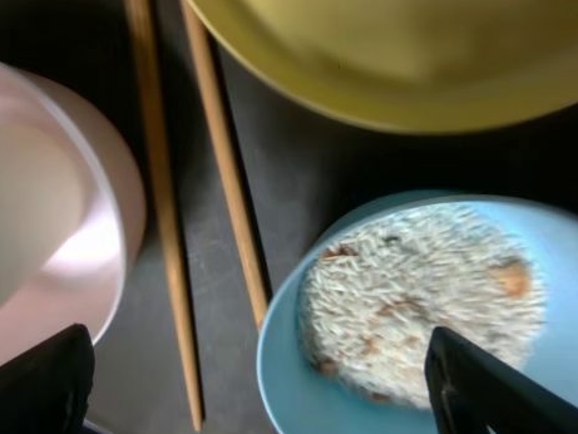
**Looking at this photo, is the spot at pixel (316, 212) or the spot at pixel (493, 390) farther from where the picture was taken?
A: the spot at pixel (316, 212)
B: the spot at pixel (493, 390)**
A: the spot at pixel (316, 212)

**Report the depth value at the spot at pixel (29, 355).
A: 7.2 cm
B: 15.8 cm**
A: 7.2 cm

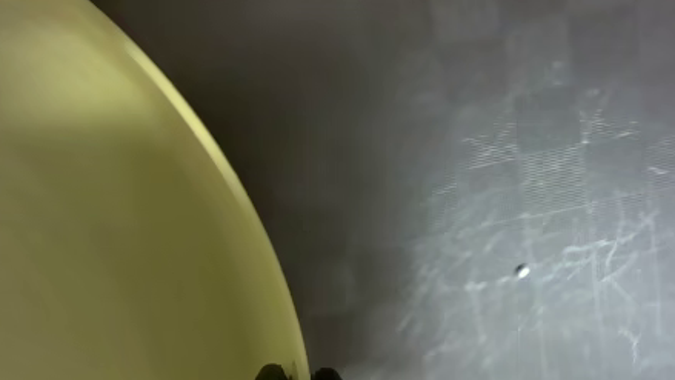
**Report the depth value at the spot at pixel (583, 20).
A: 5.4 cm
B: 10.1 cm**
B: 10.1 cm

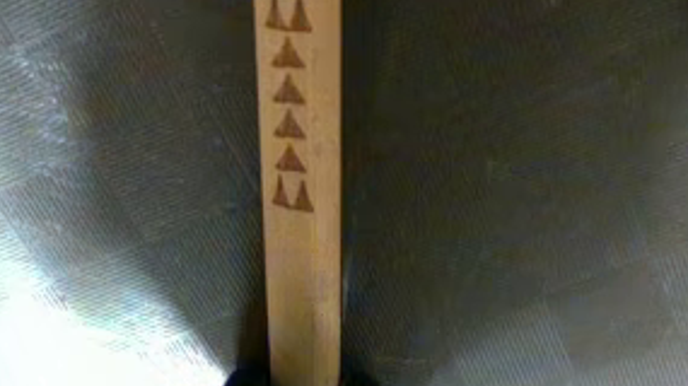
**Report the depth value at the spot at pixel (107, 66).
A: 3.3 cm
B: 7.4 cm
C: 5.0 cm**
B: 7.4 cm

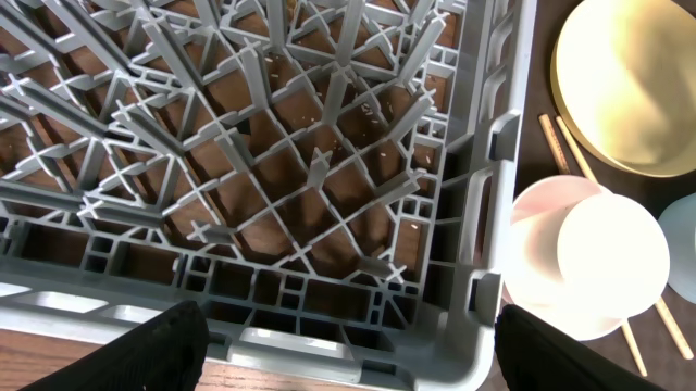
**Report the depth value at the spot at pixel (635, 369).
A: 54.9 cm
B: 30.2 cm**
B: 30.2 cm

